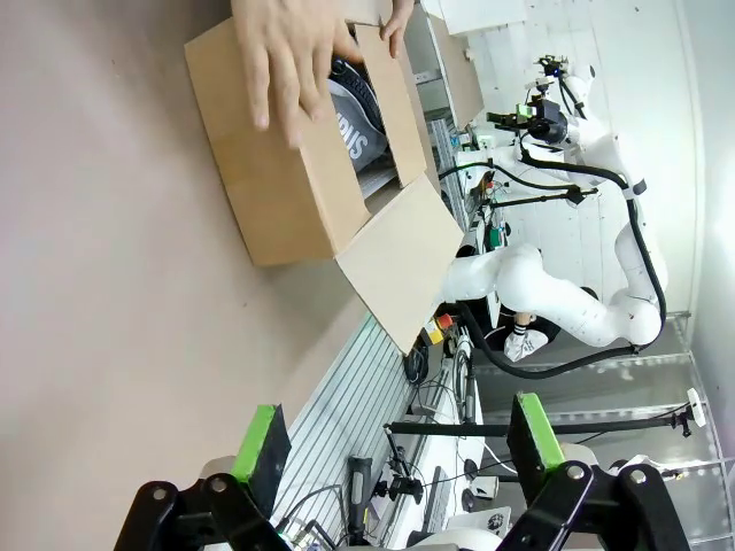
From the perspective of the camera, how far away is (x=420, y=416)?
1141 millimetres

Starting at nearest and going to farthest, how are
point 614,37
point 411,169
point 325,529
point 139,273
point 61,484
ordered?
point 61,484 < point 139,273 < point 411,169 < point 325,529 < point 614,37

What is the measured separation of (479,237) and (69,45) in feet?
6.540

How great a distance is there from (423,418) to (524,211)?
249.4cm

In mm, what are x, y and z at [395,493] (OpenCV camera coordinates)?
(66, 502, 905)

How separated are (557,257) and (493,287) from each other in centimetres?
255.7

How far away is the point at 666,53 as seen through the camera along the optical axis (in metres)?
2.050

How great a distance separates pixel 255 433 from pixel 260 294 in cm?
33.4

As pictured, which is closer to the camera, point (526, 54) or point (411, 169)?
point (411, 169)

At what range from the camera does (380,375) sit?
1032 mm

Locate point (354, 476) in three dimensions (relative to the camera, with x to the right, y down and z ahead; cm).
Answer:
(-3.0, 42.5, 84.0)

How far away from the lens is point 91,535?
22.5cm

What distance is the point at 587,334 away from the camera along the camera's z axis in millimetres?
873

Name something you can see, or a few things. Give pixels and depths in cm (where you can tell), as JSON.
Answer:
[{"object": "box", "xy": [288, 172], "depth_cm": 37.3}, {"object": "pouch", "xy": [350, 109]}]

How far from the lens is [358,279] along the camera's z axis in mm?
423

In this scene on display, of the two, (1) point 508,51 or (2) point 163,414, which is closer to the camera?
(2) point 163,414

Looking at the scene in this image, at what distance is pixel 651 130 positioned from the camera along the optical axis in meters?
2.367

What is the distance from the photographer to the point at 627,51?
2.185 meters
